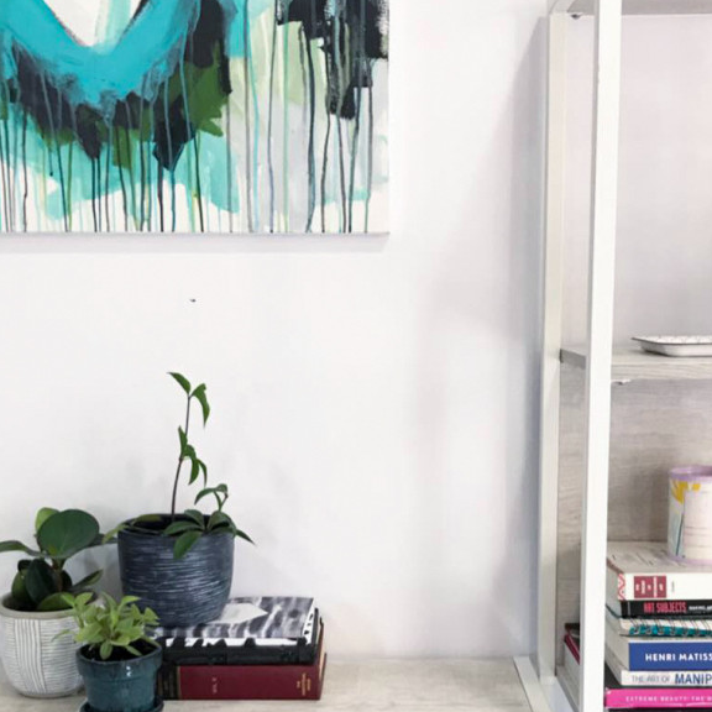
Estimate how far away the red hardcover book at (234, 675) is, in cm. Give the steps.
Edge pixels: (162, 672), (324, 672)
Real span ≈ 21.9 cm
Apparent span = 324 - 162 = 162 px
Focal length ≈ 1100 px
Distance from the camera = focal length × real span / apparent span = 1100 × 21.9 / 162 = 148.7 cm
